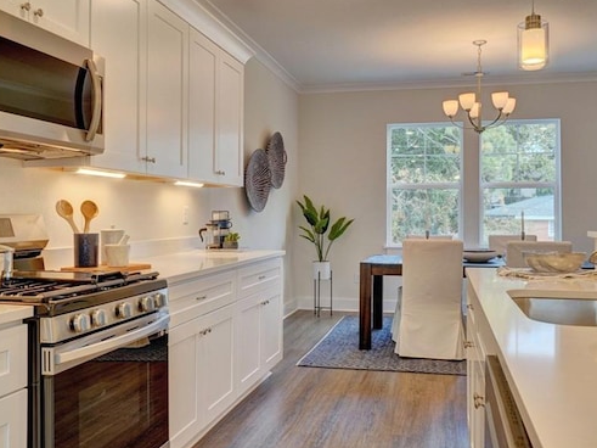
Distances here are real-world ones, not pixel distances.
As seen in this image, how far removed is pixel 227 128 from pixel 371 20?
4.60 ft

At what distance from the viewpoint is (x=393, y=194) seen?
20.8 ft

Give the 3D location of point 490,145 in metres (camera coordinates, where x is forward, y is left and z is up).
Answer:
(6.00, -2.15, 0.88)

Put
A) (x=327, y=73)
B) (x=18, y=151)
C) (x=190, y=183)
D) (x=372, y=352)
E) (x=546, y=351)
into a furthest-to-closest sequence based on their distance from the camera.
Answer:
(x=327, y=73)
(x=372, y=352)
(x=190, y=183)
(x=18, y=151)
(x=546, y=351)

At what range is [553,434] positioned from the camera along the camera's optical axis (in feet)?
2.31

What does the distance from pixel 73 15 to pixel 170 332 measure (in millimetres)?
1394

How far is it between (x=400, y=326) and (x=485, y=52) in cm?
261

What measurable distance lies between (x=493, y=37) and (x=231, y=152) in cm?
243

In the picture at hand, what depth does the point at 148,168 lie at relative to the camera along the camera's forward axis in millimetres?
2783

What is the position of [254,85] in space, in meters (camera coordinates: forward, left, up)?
(5.05, 0.40, 1.28)

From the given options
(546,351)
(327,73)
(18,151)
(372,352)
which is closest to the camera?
(546,351)

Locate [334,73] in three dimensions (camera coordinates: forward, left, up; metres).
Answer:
(5.75, -0.39, 1.60)

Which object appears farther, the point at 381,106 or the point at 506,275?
the point at 381,106

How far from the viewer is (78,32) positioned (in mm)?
2285

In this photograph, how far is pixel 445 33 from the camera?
4364mm

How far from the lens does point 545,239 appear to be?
5862 mm

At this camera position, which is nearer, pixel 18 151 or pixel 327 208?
pixel 18 151

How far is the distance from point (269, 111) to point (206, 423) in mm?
3459

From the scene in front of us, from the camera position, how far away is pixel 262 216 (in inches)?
212

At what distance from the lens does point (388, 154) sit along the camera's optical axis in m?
6.30

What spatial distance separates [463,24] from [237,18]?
1.74 m

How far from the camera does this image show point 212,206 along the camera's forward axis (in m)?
4.26

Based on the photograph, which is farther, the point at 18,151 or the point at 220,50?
the point at 220,50
